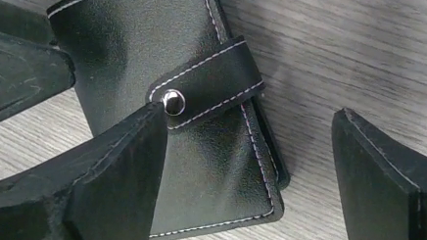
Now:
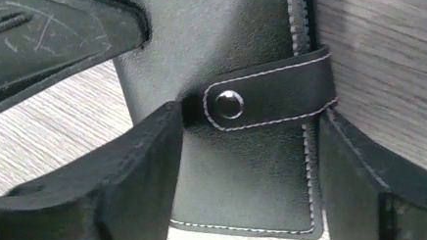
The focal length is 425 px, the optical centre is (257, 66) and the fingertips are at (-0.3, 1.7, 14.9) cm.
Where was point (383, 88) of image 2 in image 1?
[315, 100]
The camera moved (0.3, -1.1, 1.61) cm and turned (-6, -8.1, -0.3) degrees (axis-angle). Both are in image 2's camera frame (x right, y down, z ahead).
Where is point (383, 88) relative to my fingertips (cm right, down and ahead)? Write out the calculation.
Match in image 1: (315, 100)
Lens distortion: small
With the camera's turn undone = (315, 100) rotated by (6, 8.1, 0.3) degrees = (378, 56)
Parallax in y = 56 - 88 = -32 px
Pixels from centre = 56 - 66 = -10 px
Depth = (focal length · move down - pixels from centre · move ahead) / parallax = (425 · (-1.1) - (-10) · 1.61) / (-32) = (-467.5 - (-16.1)) / (-32) = -451.4 / (-32) = 14.1 cm
Right of the camera = (x - centre x) · depth / focal length = (383 - 257) · 14.1 / 425 = 4.2 cm
Down from the camera = (y - centre y) · depth / focal length = (88 - 66) · 14.1 / 425 = 0.7 cm
From the fingertips = (right, down, depth) - fingertips = (4.2, 0.7, 14.1) - (-0.3, 1.7, 14.9) = (4.5, -1.0, -0.8) cm
Is that point where the fingertips would close? maybe
